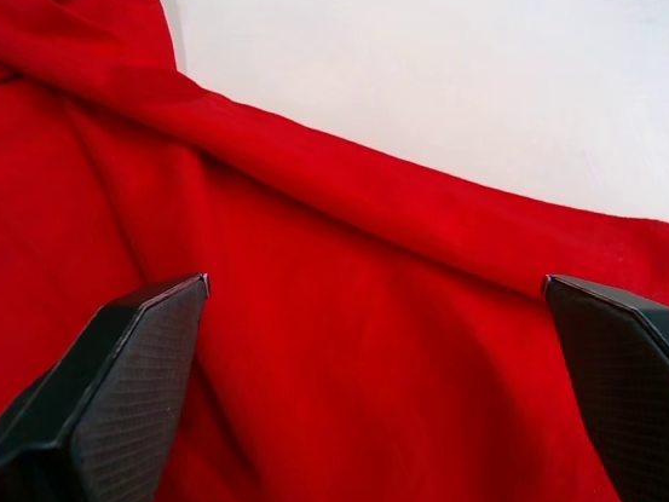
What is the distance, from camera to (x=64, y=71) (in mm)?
176

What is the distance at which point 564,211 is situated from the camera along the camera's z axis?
151 millimetres

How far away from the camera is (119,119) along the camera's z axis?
17.1 cm

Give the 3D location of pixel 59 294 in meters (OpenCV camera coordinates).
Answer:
(-0.075, 0.012, 0.131)

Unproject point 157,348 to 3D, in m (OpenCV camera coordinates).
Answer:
(-0.029, 0.016, 0.078)

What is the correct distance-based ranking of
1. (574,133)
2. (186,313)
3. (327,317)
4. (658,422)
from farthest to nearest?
(574,133)
(327,317)
(186,313)
(658,422)

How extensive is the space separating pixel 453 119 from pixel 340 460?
13.7 cm

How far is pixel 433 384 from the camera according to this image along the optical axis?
118 mm

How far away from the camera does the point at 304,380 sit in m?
0.12

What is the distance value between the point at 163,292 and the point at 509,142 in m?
0.14

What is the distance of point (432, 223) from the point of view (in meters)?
0.14

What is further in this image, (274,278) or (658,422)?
(274,278)

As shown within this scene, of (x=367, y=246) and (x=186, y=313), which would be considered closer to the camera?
(x=186, y=313)

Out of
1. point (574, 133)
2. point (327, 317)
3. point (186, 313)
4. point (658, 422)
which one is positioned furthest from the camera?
point (574, 133)

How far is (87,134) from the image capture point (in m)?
0.17

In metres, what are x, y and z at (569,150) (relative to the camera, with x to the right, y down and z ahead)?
(0.089, -0.038, 0.174)

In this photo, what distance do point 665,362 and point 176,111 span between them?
0.16 metres

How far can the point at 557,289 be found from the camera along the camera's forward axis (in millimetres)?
95

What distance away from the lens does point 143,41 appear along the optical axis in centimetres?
21.3

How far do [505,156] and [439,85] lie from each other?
55 millimetres

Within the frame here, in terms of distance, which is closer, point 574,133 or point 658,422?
point 658,422

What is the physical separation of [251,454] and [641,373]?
0.08 metres

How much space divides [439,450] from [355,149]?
0.10m
